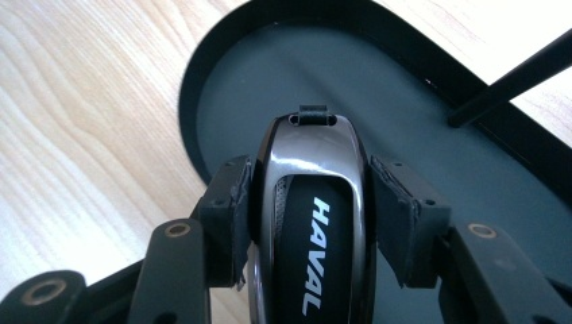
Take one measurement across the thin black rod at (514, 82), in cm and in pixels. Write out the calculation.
Actual size ≈ 1.2 cm
Endpoints: (507, 73), (522, 94)
Apparent size = √((522 - 507)² + (94 - 73)²) = 26 px
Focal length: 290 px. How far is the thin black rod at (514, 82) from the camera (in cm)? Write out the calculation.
Distance = focal length × actual size / apparent size = 290 × 1.2 / 26 = 13.4 cm
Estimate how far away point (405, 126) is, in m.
0.193
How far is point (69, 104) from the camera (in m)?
0.211
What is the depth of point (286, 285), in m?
0.081
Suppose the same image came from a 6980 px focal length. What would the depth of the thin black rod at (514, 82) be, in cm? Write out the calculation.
Distance = focal length × actual size / apparent size = 6980 × 1.2 / 26 = 322.2 cm
